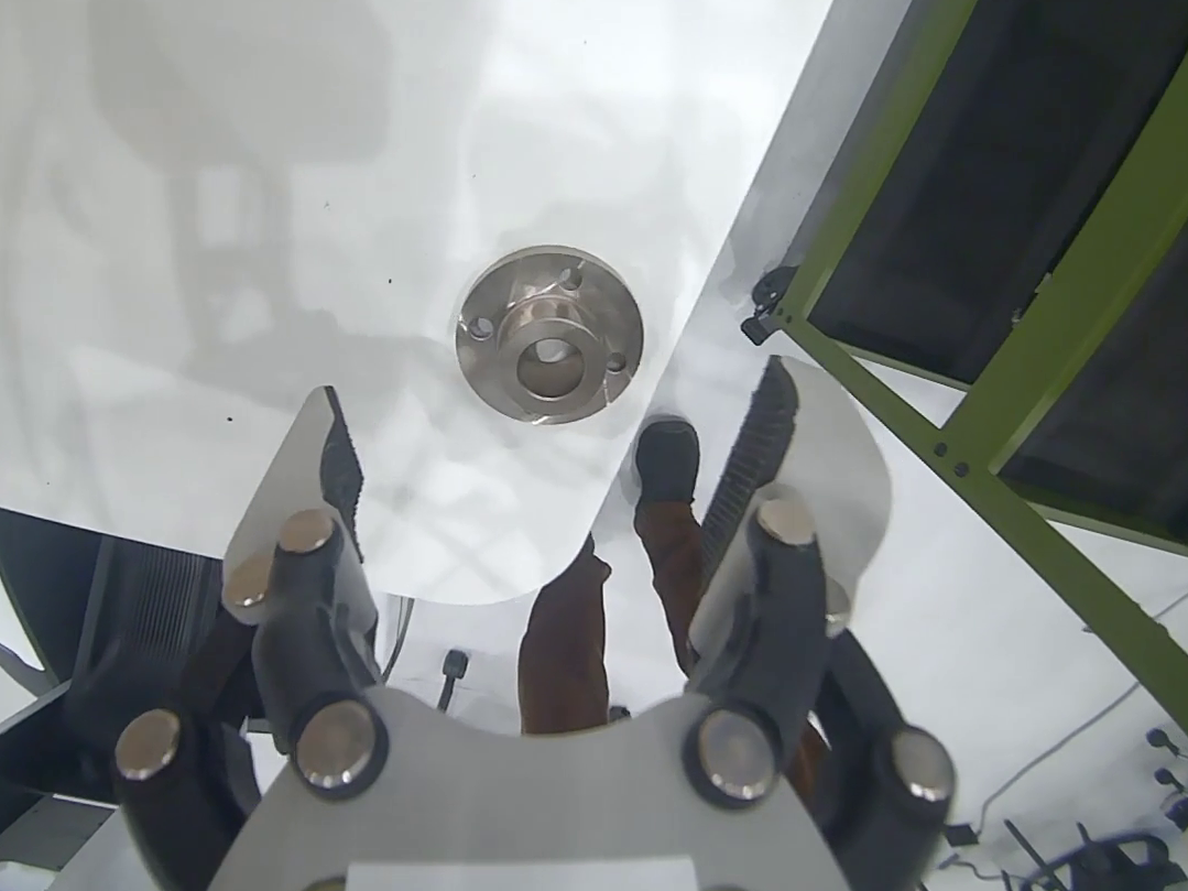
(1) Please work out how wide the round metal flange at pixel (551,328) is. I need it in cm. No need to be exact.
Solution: 6 cm
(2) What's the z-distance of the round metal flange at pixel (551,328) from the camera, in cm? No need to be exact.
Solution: 14 cm
